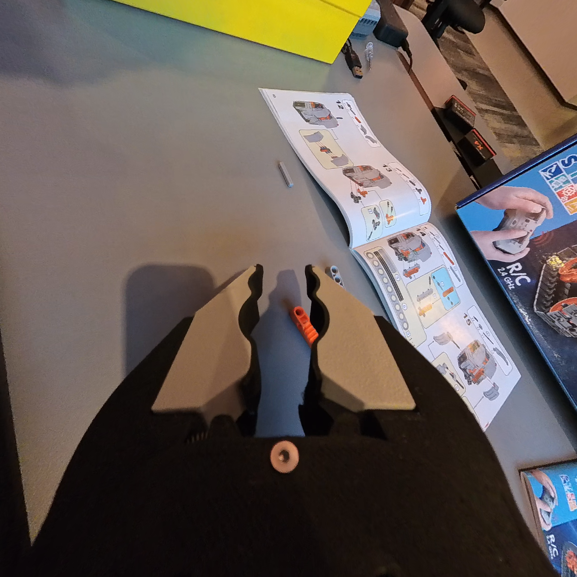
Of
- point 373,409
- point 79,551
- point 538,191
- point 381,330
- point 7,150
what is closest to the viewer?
point 79,551

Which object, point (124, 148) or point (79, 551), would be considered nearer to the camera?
point (79, 551)

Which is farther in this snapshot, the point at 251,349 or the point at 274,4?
the point at 274,4

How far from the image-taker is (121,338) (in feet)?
0.41

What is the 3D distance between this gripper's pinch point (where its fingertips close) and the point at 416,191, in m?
0.19

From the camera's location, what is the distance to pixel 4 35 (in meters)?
0.15

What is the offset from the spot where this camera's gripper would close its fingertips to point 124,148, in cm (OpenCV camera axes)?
(-10.7, -8.0, 0.8)

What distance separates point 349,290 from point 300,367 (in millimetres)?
75

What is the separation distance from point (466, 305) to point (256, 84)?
0.991 ft

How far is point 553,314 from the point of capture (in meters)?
0.23

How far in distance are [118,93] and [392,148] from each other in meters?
0.28

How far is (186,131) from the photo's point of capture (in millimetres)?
185

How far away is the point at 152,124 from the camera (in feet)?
0.57

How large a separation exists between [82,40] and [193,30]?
100 millimetres

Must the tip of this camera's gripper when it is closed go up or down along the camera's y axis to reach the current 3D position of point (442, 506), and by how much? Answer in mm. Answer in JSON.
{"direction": "down", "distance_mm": 52}

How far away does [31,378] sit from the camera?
108mm

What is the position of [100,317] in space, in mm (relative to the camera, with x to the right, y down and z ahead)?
(-97, 15, 125)

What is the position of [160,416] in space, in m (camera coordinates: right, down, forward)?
(-0.033, 0.033, 0.062)

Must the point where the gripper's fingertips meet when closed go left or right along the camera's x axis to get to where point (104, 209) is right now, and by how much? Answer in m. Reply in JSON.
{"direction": "left", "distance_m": 0.107}

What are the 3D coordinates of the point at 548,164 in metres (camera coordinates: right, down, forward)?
(0.233, -0.111, 0.217)

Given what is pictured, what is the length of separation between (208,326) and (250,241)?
0.325 feet

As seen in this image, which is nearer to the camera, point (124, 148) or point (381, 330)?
point (381, 330)

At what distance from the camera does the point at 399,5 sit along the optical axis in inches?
95.32

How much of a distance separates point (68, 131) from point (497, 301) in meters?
0.41

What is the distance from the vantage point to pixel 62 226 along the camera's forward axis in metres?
0.13

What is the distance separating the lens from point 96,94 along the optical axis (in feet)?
0.54

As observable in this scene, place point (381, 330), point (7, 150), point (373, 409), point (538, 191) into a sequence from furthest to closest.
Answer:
point (538, 191), point (7, 150), point (381, 330), point (373, 409)
